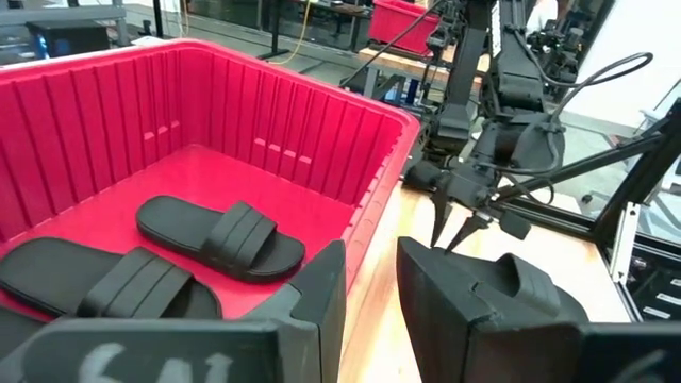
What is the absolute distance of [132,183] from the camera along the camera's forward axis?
22.40 inches

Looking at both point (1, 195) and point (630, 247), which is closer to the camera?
point (1, 195)

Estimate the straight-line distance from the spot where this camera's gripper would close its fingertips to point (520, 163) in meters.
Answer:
0.378

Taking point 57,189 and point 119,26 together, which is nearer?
point 57,189

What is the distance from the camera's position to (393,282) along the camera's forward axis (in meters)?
0.535

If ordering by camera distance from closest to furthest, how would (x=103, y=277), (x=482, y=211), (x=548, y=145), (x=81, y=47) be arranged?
1. (x=103, y=277)
2. (x=548, y=145)
3. (x=482, y=211)
4. (x=81, y=47)

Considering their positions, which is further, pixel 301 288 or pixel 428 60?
pixel 428 60

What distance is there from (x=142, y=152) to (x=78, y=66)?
0.573ft

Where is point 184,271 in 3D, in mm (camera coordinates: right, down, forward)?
(-183, 89, 397)

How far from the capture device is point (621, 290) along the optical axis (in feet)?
1.988

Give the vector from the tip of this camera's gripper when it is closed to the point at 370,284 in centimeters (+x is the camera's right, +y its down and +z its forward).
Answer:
(3.2, 11.7, 41.4)

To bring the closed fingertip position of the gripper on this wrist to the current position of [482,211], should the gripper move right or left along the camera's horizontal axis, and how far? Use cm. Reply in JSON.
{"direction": "right", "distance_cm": 19.3}

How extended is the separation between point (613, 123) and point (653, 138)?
187.45 inches

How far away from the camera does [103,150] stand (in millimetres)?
514

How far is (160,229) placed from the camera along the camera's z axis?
1.536ft

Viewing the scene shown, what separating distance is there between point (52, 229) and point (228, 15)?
6195 millimetres

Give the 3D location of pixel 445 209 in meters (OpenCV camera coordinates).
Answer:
(0.155, 0.021, 0.522)

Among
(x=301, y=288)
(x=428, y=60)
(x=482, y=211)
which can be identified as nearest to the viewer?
(x=301, y=288)

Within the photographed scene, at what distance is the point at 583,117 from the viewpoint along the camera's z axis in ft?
14.440

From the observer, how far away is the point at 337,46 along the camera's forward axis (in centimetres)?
514.8

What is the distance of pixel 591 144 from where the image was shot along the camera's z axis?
158.31 inches

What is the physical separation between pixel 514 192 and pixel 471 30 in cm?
34.3

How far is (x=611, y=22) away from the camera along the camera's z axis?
3.877 m

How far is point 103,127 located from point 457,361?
590mm

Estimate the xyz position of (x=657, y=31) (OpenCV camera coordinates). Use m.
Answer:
(3.452, -1.800, 3.759)

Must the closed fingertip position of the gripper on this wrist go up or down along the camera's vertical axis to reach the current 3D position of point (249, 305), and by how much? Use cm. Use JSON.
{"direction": "down", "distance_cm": 12.1}

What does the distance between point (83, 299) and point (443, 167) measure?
63.1 cm
